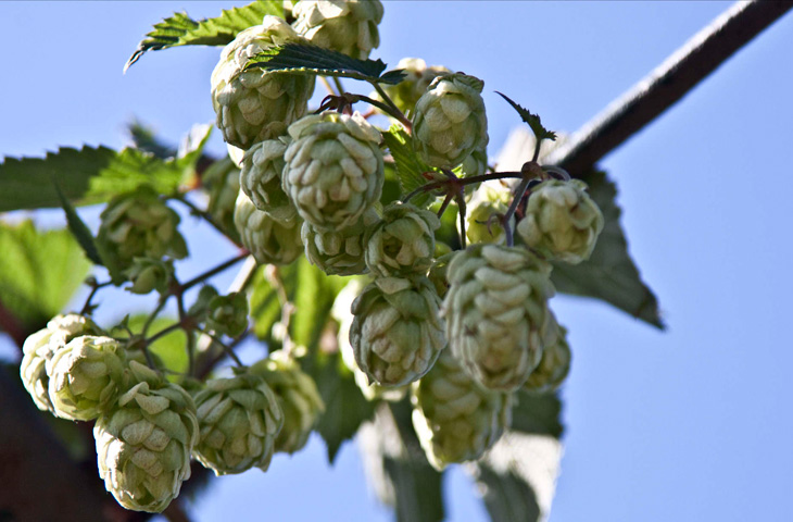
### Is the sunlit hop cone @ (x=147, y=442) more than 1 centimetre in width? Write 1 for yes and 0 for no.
1

